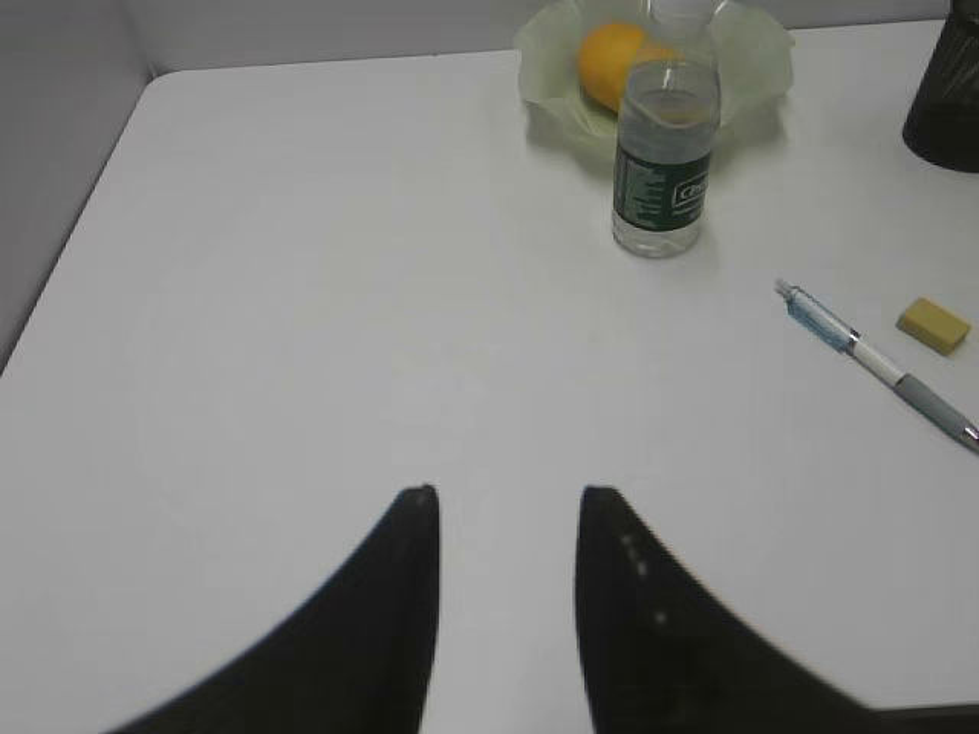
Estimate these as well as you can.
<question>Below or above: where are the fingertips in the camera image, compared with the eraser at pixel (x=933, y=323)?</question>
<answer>The fingertips appear below the eraser at pixel (x=933, y=323) in the camera image.</answer>
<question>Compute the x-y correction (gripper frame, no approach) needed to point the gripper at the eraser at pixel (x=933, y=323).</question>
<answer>To center the eraser at pixel (x=933, y=323) on the tool axis, the gripper moves 25.2 centimetres to the right and 7.5 centimetres down.</answer>
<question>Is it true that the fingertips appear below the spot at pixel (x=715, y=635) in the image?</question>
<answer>No.</answer>
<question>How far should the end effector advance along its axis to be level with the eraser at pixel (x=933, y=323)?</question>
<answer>31.3 centimetres from the fingertips.</answer>
